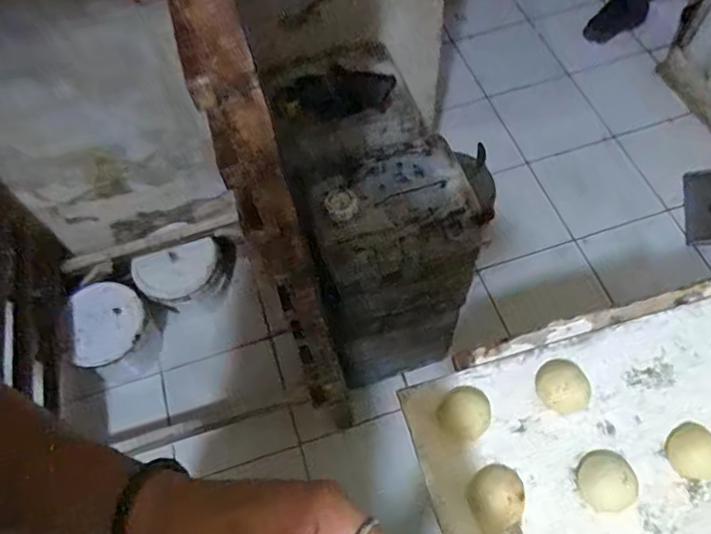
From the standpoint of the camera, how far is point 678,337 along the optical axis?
0.65 metres

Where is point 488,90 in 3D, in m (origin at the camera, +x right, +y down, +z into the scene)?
(0.479, -0.637, 2.042)

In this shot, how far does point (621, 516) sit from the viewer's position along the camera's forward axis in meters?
0.56

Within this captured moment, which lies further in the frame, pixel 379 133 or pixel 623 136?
pixel 623 136

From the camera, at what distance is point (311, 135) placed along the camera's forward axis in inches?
41.53

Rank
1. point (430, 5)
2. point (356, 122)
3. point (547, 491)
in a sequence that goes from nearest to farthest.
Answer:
1. point (547, 491)
2. point (356, 122)
3. point (430, 5)

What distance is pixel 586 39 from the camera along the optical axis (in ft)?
7.14

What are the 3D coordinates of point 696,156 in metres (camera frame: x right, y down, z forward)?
(1.111, -0.358, 1.845)

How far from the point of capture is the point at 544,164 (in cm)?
187.9

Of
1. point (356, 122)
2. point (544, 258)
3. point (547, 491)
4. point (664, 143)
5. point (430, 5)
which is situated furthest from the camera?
point (664, 143)

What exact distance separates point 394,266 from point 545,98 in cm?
134.4

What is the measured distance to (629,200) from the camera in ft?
5.82

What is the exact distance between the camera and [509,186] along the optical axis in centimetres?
181.7

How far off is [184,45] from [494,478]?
0.47m

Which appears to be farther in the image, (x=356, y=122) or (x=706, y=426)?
(x=356, y=122)

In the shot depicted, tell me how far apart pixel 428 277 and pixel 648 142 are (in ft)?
4.08

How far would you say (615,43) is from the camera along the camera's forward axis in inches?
85.12

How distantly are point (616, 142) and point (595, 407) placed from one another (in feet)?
4.97

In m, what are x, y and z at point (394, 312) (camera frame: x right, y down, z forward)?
(0.079, 0.090, 1.131)

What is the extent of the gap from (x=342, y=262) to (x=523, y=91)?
4.644 ft

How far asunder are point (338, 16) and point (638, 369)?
34.47 inches

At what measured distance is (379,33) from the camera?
121.9cm

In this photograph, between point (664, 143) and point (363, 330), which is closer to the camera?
point (363, 330)
